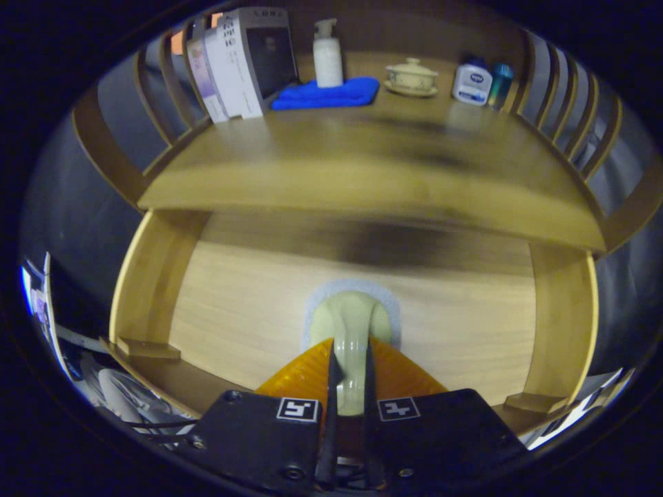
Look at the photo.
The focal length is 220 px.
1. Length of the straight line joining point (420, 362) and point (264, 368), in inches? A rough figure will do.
roughly 6 inches
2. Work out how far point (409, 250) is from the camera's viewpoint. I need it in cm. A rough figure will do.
roughly 25 centimetres
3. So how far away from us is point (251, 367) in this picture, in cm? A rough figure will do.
roughly 20 centimetres
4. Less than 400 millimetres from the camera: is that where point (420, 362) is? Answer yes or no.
yes
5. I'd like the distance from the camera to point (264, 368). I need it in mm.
roughly 197 millimetres
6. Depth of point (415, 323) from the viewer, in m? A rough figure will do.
roughly 0.21 metres
